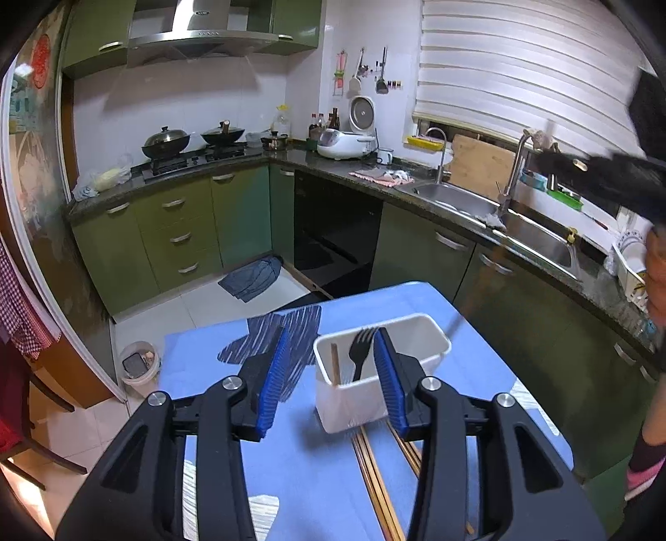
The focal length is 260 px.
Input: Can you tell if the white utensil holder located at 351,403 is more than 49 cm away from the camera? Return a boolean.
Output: false
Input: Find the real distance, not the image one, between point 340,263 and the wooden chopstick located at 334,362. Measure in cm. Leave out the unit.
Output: 107
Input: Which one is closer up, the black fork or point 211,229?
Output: black fork
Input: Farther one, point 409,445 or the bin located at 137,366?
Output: bin located at 137,366
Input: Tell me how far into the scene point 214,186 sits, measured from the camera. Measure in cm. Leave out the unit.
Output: 132
